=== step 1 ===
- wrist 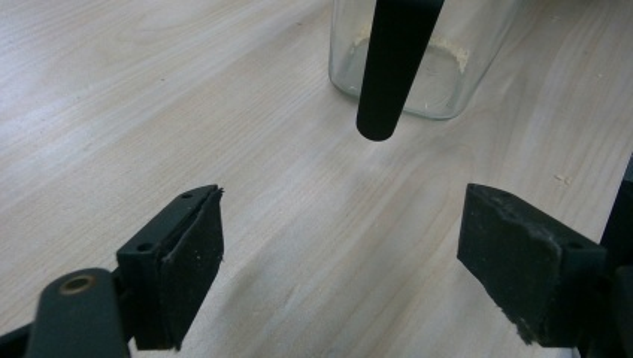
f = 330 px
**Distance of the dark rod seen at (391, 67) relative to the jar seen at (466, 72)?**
Around 5.1 cm.

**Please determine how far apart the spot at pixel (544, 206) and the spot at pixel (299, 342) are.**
Best guess: 11.6 cm.

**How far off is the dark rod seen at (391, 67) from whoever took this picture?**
Approximately 10.5 cm.

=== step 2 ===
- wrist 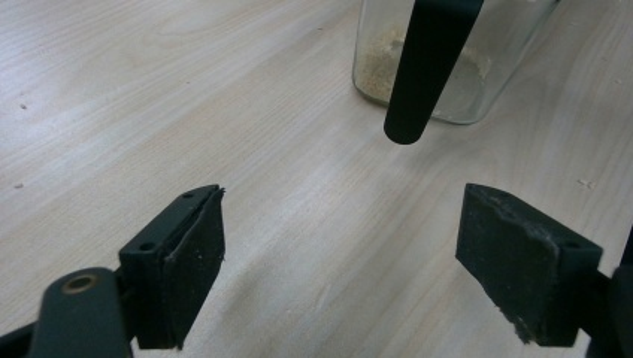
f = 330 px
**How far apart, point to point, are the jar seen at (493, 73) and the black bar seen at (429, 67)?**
About 5.0 cm.

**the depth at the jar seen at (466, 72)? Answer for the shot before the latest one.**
Depth: 13.6 cm.

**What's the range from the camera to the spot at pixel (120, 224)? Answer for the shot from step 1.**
Looks like 12.7 cm.

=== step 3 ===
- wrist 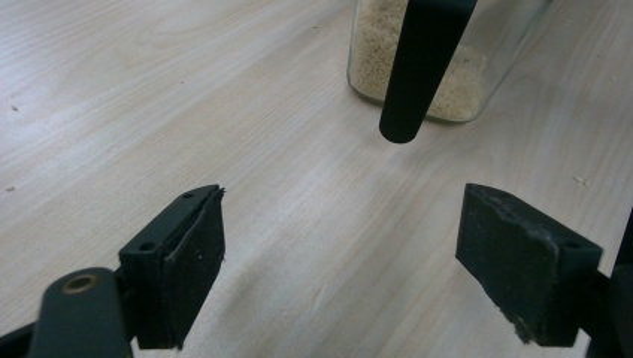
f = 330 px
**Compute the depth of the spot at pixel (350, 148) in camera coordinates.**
15.4 cm or so.

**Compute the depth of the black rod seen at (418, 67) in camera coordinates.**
Maybe 10.6 cm.

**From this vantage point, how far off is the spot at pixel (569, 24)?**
Approximately 21.8 cm.

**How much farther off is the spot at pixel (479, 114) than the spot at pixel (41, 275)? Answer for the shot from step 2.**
Looks like 4.2 cm.

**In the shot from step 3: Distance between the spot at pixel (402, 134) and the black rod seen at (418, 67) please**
Looks like 2.8 cm.

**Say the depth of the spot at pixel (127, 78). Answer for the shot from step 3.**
17.6 cm.

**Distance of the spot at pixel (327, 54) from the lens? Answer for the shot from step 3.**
I'd say 19.3 cm.

